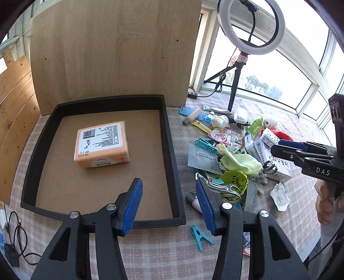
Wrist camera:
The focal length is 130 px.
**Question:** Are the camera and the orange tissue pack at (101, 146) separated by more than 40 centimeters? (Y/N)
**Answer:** N

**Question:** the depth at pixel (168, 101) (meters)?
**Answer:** Roughly 0.388 meters from the viewpoint.

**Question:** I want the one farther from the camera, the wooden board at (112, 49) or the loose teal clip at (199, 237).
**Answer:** the wooden board

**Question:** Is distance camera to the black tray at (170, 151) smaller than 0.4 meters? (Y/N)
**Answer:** Y

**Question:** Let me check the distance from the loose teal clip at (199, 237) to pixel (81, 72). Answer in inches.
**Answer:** Looks like 19.5 inches.

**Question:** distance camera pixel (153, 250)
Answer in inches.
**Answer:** Depth: 7.0 inches.

